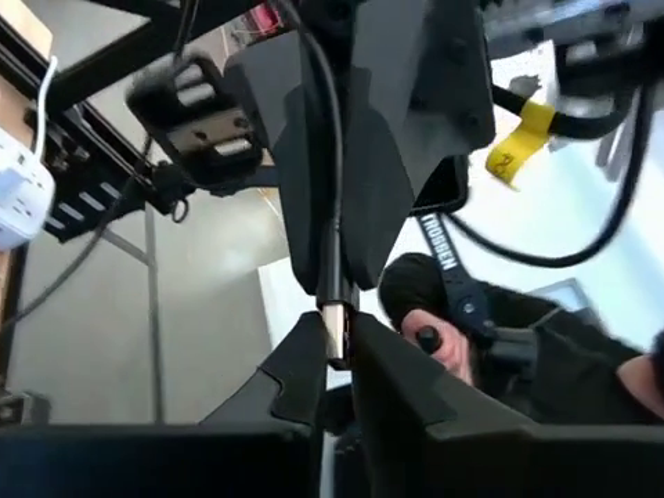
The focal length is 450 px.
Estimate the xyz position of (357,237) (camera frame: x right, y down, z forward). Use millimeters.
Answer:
(6, -3, 110)

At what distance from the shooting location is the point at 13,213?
41.1 cm

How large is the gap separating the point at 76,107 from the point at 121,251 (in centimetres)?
152.1

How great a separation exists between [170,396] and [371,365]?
2100 millimetres

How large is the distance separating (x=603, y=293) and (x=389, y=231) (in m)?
2.96

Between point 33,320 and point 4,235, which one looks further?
point 33,320

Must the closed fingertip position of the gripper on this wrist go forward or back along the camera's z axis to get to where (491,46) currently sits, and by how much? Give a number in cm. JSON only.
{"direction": "forward", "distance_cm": 3.6}

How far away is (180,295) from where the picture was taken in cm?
235.3

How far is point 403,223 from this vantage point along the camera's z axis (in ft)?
0.41

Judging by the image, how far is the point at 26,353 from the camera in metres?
1.29

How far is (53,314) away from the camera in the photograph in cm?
145.1

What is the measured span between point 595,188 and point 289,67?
333.0cm

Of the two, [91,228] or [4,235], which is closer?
[4,235]

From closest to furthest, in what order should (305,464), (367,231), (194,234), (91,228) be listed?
(305,464) → (367,231) → (91,228) → (194,234)

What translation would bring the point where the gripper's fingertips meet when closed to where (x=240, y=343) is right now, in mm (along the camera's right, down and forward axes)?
(-603, 596, 2760)

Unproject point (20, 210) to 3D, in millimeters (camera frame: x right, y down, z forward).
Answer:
(-313, -38, 420)

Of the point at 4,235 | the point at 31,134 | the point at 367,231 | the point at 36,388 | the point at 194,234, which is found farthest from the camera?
the point at 194,234

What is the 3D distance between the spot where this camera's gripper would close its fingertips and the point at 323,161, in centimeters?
4.6

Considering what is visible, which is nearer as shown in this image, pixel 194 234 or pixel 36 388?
pixel 36 388

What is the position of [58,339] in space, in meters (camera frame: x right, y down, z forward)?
(-0.931, 0.309, 1.439)

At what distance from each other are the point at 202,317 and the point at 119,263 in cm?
69.5

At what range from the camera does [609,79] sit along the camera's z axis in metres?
0.15

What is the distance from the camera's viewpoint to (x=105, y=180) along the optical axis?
68.6 cm

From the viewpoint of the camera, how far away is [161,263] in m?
2.28

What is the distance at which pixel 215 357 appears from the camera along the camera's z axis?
2480 mm

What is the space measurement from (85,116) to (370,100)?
67.3 cm

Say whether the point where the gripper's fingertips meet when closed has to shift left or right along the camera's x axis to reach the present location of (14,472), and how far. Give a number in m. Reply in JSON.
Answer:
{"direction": "left", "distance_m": 0.025}
